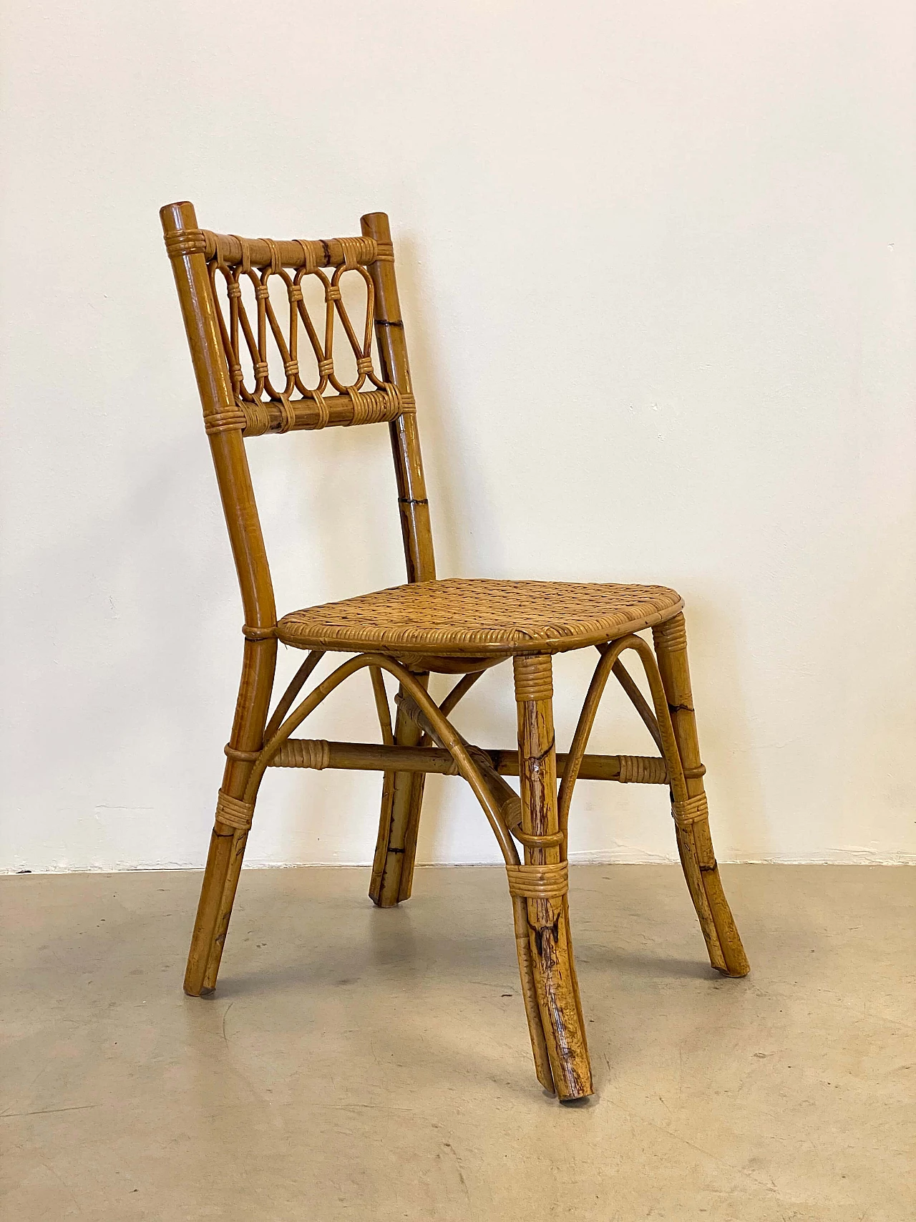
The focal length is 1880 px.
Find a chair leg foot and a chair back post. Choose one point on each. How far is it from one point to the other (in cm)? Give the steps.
Chair leg foot: at (546, 893), depth ≈ 183.7 cm
Chair back post: at (221, 411), depth ≈ 200.0 cm
Offset across the image ≈ 59.4 cm
Depth offset = 200.0 - 183.7 = 16.3 cm
Distance = √(offset across the image² + depth offset²) = √(59.4² + 16.3²) = 61.6 cm
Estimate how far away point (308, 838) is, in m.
2.486
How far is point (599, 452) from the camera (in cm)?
238.1
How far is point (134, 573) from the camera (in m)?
2.454
